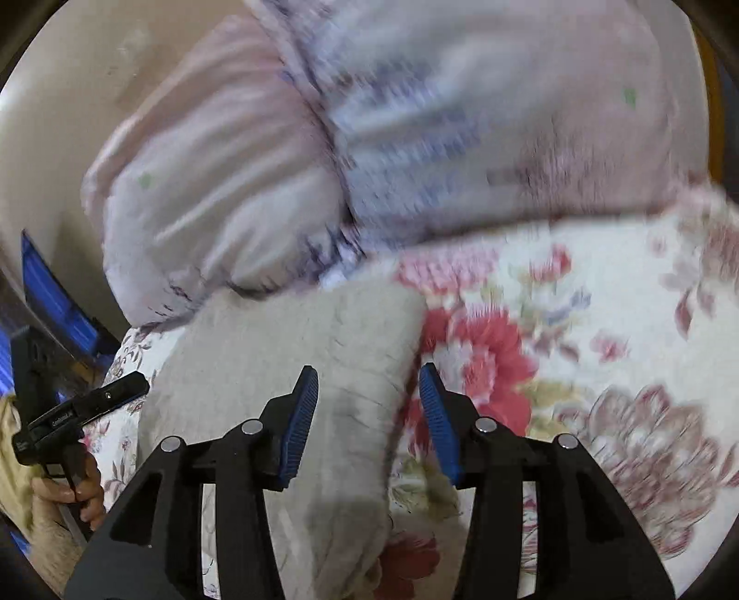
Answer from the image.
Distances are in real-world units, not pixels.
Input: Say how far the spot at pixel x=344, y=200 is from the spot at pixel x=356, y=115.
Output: Around 0.099 metres.
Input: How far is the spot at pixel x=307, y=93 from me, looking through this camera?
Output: Around 0.239 metres.
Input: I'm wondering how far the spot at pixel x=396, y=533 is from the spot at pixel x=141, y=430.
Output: Around 0.218 metres.
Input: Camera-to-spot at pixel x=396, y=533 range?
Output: Around 0.113 metres.
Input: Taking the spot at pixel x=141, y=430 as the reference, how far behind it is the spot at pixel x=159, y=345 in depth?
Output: Around 0.213 metres.
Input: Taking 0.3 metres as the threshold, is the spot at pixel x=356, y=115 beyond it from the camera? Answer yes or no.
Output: No.
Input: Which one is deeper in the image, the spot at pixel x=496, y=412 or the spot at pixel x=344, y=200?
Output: The spot at pixel x=344, y=200.
